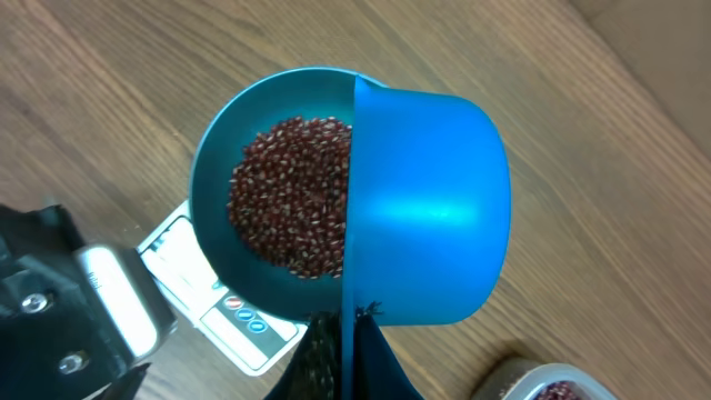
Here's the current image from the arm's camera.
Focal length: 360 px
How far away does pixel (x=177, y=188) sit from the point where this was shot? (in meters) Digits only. 0.320
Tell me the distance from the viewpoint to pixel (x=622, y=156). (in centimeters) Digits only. 37.3
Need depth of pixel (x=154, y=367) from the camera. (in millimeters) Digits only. 316
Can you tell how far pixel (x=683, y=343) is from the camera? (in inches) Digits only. 14.9
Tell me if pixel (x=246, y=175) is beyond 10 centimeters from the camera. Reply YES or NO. YES.
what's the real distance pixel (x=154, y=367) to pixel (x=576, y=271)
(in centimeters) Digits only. 41.2
